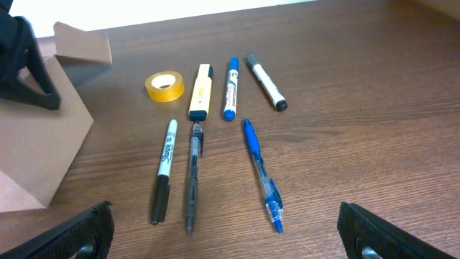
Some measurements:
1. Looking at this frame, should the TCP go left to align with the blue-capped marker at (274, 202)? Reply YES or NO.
NO
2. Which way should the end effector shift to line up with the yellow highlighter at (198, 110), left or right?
left
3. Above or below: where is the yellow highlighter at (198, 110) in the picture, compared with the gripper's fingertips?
above
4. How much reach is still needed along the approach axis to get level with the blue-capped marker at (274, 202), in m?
0.10 m
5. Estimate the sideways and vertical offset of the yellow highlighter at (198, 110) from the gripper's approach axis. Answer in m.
left 0.04 m, down 0.04 m
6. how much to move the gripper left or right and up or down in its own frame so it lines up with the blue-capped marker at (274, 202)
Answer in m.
right 0.04 m, down 0.08 m
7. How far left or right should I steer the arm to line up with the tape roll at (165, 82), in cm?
left 10 cm
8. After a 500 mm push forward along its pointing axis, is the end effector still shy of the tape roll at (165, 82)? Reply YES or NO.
NO
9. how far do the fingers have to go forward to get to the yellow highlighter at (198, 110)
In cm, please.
22 cm
